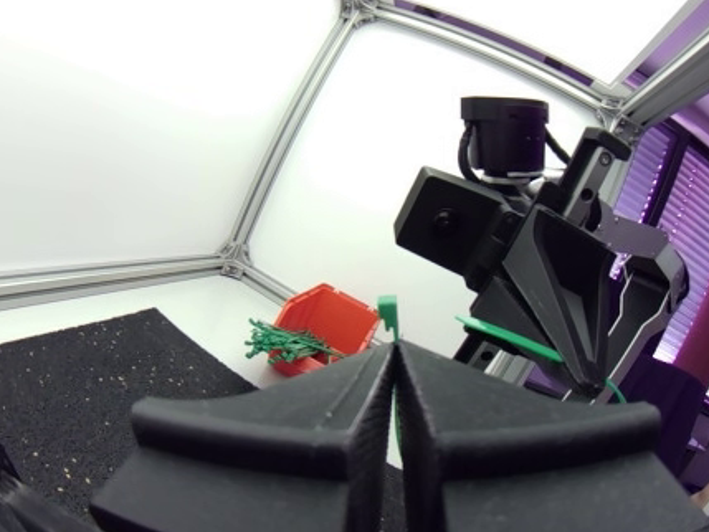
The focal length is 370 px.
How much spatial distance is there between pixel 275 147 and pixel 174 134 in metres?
0.32

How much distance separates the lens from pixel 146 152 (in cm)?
55.2

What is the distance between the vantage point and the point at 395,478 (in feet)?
1.45

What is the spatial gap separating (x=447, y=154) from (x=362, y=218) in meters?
0.24

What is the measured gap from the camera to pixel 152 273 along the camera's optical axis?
25.57 inches

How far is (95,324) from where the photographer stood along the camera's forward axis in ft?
1.44

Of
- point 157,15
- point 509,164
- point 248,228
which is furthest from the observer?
point 248,228

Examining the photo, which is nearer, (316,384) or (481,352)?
(316,384)

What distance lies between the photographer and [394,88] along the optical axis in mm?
815

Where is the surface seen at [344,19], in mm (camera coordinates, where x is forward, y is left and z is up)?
(805, 41, 624)

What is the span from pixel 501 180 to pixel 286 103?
753mm

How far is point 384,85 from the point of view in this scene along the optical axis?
820 millimetres

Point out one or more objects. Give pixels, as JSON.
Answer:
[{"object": "tie", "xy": [389, 316]}]

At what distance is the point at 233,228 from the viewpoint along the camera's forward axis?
91.8 centimetres

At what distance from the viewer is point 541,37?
59.5 cm

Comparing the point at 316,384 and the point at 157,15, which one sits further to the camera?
the point at 157,15

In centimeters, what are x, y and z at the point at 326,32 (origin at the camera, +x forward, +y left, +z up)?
(81.4, 8.5, 58.6)
